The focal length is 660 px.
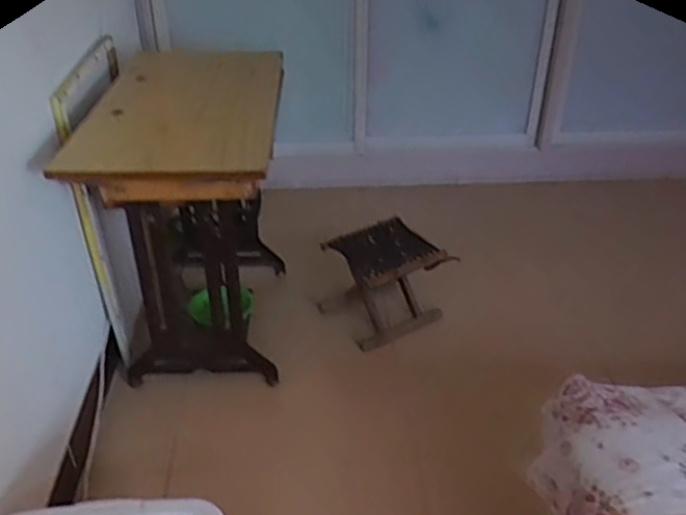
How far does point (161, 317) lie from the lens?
171.2 centimetres

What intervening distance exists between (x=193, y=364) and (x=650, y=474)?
1.221 meters

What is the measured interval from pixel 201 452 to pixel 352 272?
70.3 cm

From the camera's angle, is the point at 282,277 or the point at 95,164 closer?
the point at 95,164

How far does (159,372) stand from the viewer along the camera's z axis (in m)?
1.881

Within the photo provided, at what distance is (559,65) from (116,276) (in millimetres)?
1863

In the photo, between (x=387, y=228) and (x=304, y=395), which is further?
(x=387, y=228)

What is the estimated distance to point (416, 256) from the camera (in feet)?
6.725

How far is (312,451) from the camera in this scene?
72.32 inches

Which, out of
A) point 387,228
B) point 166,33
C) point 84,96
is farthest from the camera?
point 166,33

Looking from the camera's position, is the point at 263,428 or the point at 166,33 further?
the point at 166,33

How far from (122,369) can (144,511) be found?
0.823 m

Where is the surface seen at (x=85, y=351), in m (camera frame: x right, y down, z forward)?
(-0.634, 0.231, 1.640)

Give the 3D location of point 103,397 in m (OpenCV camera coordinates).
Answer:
(-0.617, 0.361, 1.714)

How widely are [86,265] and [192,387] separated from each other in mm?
442

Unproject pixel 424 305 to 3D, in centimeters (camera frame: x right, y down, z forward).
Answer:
(27.1, 15.9, 219.1)

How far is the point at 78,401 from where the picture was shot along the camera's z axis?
1.569 metres

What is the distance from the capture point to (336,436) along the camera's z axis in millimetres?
1849

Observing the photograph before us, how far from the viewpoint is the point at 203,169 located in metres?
1.328

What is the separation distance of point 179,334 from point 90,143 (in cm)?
59.1

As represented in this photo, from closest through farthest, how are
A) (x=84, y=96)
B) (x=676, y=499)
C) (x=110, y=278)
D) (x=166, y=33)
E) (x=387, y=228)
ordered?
1. (x=676, y=499)
2. (x=84, y=96)
3. (x=110, y=278)
4. (x=387, y=228)
5. (x=166, y=33)

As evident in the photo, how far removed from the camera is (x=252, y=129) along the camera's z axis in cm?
151.6

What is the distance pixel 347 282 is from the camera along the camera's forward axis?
6.982 ft
